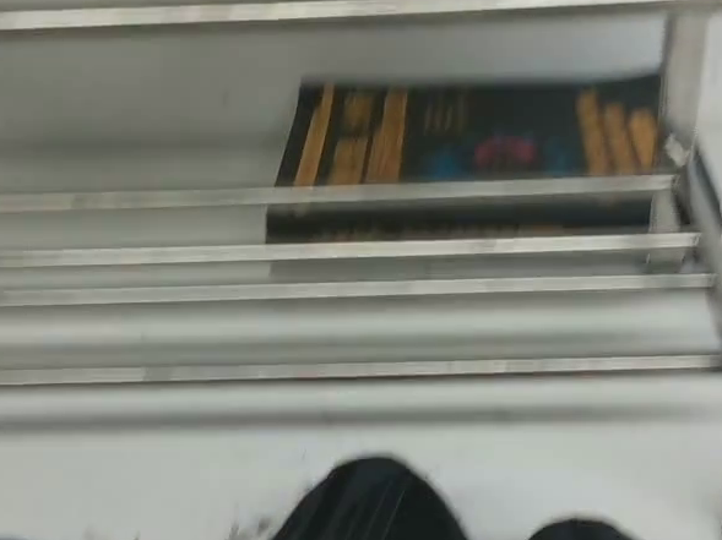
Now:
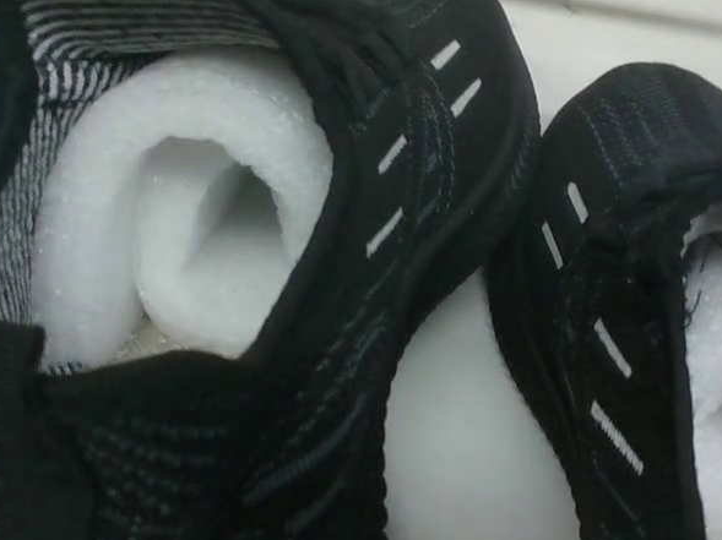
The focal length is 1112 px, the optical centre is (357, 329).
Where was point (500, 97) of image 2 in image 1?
out of view
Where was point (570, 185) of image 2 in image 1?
out of view
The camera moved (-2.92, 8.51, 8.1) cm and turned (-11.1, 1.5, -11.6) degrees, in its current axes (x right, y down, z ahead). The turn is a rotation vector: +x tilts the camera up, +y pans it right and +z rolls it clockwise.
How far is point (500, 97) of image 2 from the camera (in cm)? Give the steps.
Same point in image 1: out of view, so can't triangulate
Estimated depth: about 29.8 cm
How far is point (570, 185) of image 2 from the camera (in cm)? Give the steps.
Same point in image 1: out of view, so can't triangulate
Estimated depth: about 28.6 cm
